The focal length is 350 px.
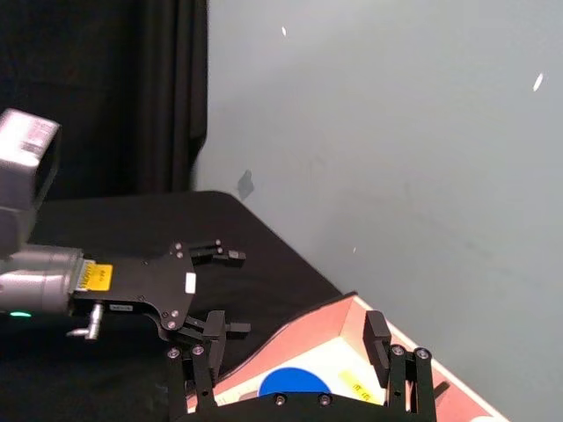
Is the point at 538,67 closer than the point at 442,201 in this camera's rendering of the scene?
Yes

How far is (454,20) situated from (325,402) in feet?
1.428

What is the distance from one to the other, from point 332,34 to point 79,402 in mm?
576

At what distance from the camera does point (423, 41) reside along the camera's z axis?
421 millimetres

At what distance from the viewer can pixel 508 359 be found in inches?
15.26

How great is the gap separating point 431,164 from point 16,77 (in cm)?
79.5

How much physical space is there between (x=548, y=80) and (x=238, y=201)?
0.624 m

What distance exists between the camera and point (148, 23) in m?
0.800

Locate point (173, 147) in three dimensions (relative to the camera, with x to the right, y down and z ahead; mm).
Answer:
(-282, -171, 925)

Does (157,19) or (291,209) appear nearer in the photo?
(291,209)

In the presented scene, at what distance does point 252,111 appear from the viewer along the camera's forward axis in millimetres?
747

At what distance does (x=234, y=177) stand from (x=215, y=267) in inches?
12.67

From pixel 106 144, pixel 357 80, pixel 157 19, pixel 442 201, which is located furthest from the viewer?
pixel 106 144

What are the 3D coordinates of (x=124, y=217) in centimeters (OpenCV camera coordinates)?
(-29.7, 1.2, 66.2)

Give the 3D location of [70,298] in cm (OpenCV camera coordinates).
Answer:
(-16.7, 7.0, 27.5)

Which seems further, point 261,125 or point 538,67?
point 261,125

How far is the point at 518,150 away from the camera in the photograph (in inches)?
13.99

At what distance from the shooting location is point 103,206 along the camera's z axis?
68.7cm

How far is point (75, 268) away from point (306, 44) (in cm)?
49.9

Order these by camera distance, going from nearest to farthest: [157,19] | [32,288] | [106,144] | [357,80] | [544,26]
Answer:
[32,288]
[544,26]
[357,80]
[157,19]
[106,144]

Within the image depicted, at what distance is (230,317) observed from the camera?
482mm

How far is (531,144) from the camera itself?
13.59 inches

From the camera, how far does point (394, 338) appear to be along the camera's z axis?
0.308 meters
